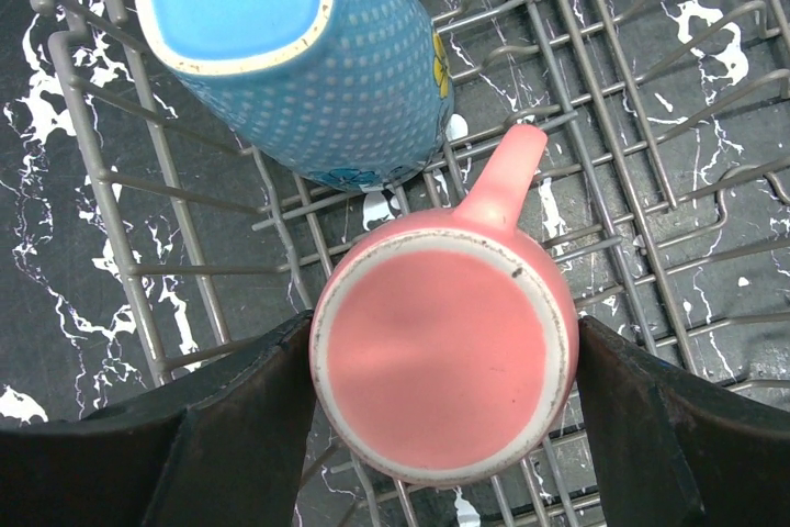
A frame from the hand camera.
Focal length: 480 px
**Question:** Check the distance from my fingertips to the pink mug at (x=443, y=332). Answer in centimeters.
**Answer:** about 4 centimeters

